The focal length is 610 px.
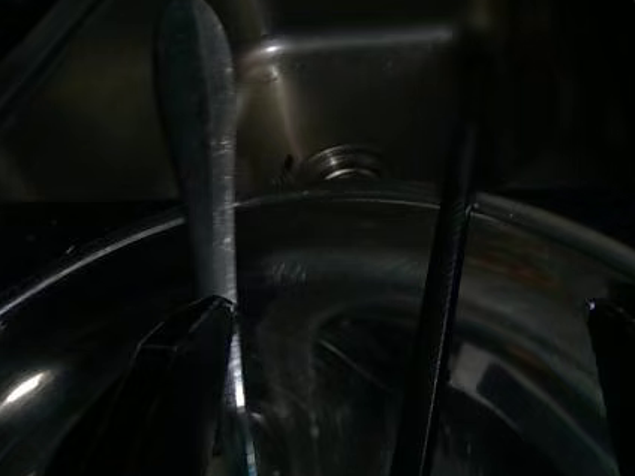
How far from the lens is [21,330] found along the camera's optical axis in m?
0.153

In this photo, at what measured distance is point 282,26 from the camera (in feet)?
2.366

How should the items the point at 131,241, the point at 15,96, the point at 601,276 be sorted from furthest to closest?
1. the point at 15,96
2. the point at 131,241
3. the point at 601,276

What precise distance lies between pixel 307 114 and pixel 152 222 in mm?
562

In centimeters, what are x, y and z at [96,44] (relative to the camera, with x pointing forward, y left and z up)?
(51.3, 17.9, 15.8)

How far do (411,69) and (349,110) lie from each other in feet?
0.284

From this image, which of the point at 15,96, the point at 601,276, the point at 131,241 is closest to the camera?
the point at 601,276

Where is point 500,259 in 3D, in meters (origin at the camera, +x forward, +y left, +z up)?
(0.130, -0.040, -0.004)

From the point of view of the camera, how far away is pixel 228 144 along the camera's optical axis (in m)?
0.130

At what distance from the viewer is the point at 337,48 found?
72.5cm

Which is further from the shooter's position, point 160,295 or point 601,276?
point 160,295

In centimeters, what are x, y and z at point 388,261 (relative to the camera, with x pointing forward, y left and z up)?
(14.7, -1.7, -0.5)

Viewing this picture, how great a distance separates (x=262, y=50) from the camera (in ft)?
2.385

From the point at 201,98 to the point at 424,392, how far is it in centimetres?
7.2

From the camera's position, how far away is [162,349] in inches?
3.64

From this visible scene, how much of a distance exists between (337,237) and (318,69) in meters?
0.615

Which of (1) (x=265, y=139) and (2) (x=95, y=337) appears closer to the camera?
(2) (x=95, y=337)

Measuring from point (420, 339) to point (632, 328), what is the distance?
0.034 m

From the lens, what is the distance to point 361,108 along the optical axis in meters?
0.686

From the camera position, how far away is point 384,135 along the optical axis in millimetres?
654

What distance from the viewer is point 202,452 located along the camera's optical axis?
0.095 meters

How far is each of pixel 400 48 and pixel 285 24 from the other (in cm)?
13.7

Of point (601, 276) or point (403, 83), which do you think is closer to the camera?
point (601, 276)
